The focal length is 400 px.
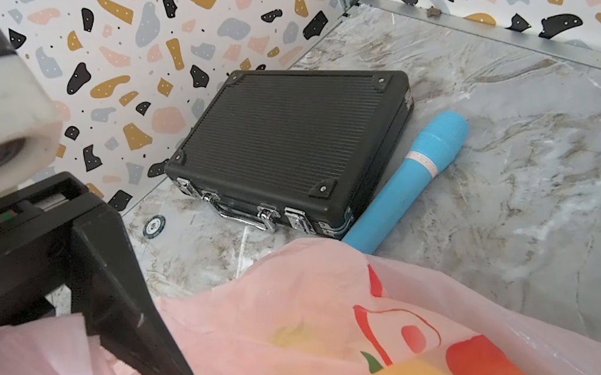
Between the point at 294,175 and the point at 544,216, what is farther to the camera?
the point at 294,175

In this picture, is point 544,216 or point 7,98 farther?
point 544,216

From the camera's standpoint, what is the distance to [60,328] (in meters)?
0.15

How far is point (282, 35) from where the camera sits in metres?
0.76

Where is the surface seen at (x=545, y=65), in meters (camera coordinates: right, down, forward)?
(0.282, -0.131, 0.495)

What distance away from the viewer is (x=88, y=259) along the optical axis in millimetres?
155

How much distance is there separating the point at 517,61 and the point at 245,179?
1.174 ft

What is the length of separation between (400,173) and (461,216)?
7.2cm

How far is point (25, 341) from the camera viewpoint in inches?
5.50

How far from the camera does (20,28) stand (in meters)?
0.53

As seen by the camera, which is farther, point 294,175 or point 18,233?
point 294,175

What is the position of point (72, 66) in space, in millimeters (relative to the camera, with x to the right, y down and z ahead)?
(-353, -174, 588)

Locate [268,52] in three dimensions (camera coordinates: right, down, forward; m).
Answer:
(-0.065, -0.240, 0.762)

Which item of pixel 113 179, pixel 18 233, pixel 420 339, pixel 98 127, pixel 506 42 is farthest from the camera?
pixel 113 179

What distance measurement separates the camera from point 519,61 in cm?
51.6

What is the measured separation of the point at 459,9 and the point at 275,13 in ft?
1.01

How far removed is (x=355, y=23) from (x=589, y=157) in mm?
423

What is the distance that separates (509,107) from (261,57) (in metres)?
0.45

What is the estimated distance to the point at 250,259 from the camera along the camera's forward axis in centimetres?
48.7

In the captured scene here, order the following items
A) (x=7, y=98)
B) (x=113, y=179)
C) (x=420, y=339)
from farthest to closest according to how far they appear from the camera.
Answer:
(x=113, y=179)
(x=420, y=339)
(x=7, y=98)

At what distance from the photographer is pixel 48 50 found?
22.18 inches

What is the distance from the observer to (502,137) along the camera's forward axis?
45.8 cm

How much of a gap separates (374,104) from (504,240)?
191 mm
